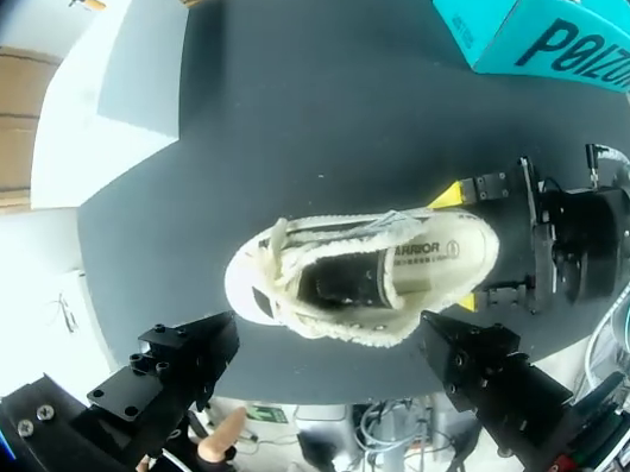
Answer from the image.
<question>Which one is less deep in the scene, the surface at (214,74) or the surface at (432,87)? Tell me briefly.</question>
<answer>The surface at (432,87), it seems.</answer>
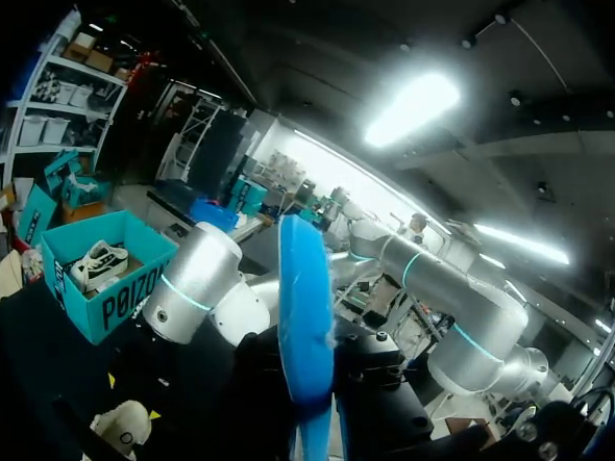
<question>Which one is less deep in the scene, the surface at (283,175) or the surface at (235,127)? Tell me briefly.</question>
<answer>The surface at (235,127), it seems.</answer>
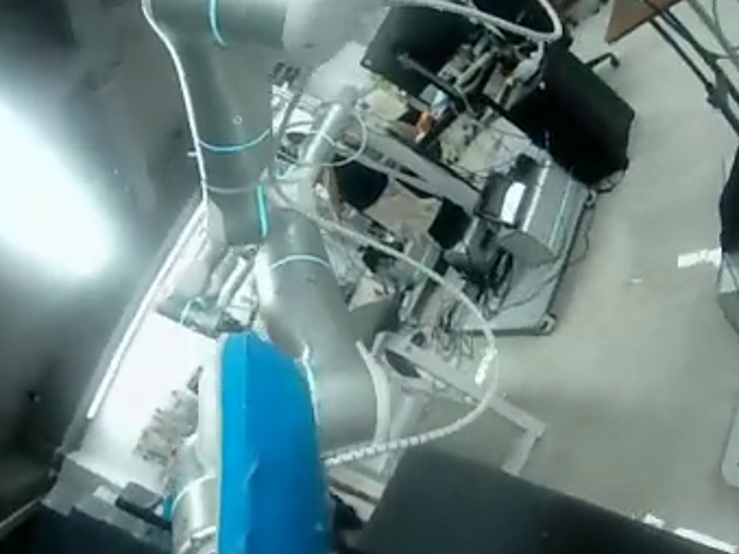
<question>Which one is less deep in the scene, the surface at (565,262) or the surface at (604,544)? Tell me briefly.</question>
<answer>The surface at (604,544), it seems.</answer>
